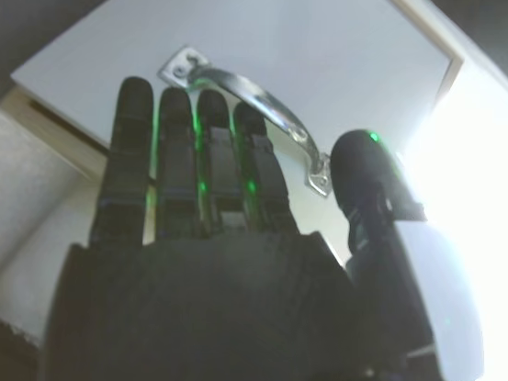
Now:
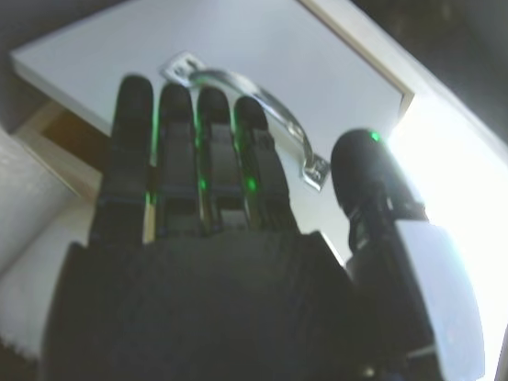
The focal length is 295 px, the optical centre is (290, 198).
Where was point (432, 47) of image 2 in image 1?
[472, 15]
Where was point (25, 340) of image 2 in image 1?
[34, 328]
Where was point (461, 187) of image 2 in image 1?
[501, 173]
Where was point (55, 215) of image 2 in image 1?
[62, 196]
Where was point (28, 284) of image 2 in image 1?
[36, 269]
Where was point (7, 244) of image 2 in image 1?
[10, 228]
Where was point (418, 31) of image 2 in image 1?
out of view
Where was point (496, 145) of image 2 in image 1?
out of view
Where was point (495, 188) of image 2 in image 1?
out of view
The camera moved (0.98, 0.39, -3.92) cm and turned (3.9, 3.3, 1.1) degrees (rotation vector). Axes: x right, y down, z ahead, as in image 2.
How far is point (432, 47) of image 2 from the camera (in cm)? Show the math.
Match in image 1: (472, 15)
Lens distortion: too large to triangulate
Estimated depth: about 75.0 cm
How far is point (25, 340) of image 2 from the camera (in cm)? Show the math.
Match in image 1: (34, 328)
Lens distortion: too large to triangulate
Estimated depth: about 31.3 cm
